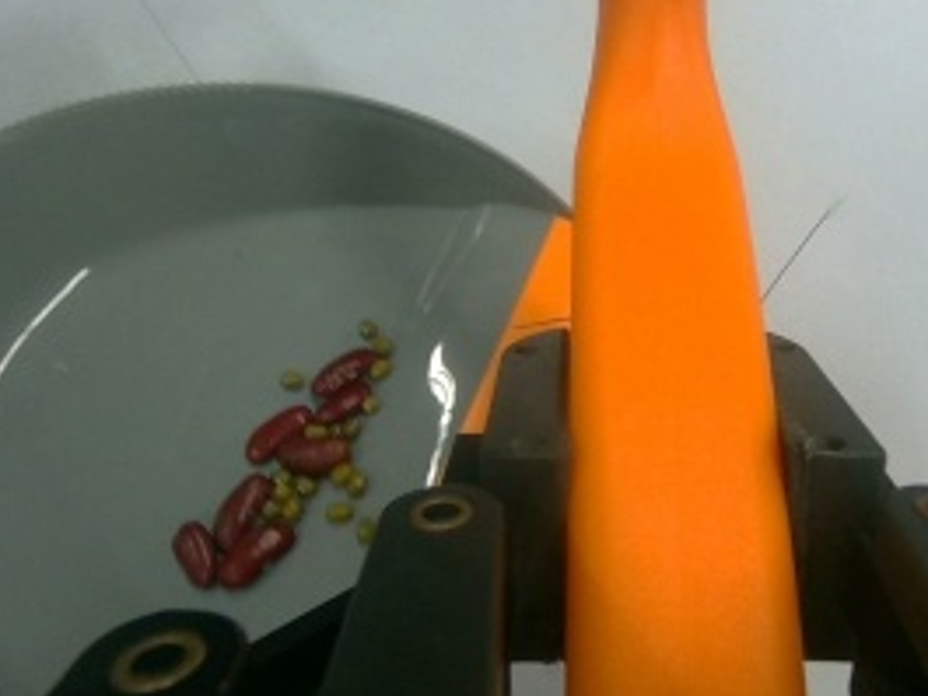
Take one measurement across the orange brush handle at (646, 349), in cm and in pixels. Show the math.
Actual size ≈ 2.2 cm
Edges: (572, 349), (765, 349)
Apparent size = 765 − 572 = 193 px
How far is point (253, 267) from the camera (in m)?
0.211
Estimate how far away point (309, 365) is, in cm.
19.6
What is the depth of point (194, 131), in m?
0.211
